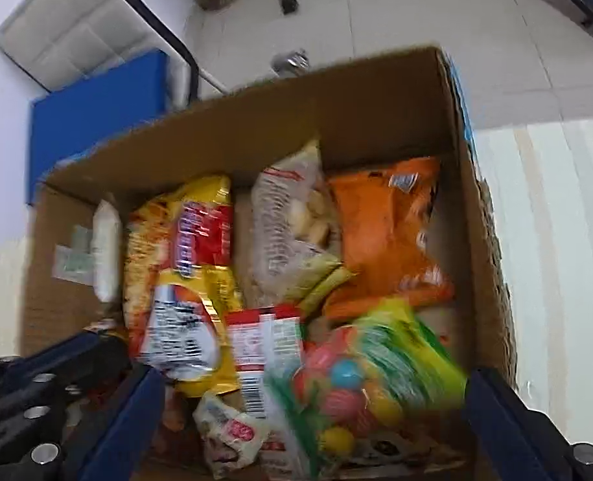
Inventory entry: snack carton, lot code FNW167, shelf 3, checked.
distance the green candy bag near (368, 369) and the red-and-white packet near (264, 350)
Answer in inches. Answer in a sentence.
It's about 3.0 inches.
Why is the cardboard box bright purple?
It isn't; it's brown.
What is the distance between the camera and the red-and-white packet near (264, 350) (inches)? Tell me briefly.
Estimated at 10.1 inches.
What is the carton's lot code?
FNW167
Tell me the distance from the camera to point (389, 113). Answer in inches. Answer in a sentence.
That's 9.4 inches.
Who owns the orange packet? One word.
Unknown
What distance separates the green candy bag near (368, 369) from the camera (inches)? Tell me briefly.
Maybe 8.2 inches.
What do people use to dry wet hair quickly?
A hair dryer
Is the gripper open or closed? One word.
Open
